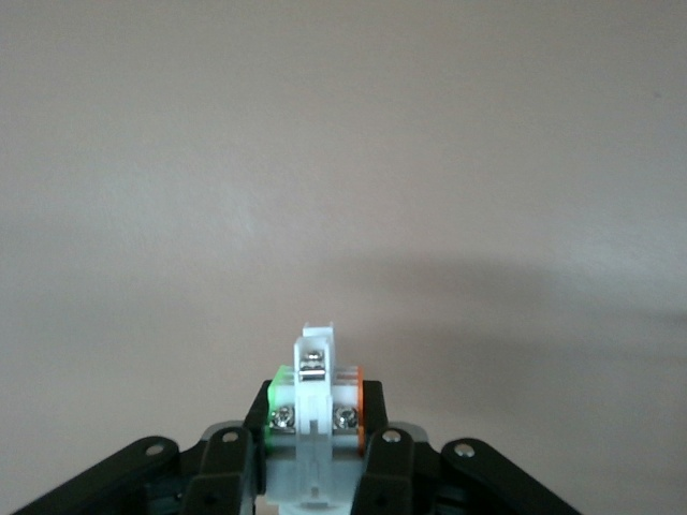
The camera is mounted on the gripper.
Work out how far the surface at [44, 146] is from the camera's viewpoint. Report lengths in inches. 14.3
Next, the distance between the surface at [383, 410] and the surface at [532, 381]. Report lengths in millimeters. 270
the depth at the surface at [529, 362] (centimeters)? 35.6
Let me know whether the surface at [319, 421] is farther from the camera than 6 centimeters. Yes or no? Yes.
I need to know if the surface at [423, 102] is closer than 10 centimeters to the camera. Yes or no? No.
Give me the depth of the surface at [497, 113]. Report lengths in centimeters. 34.8
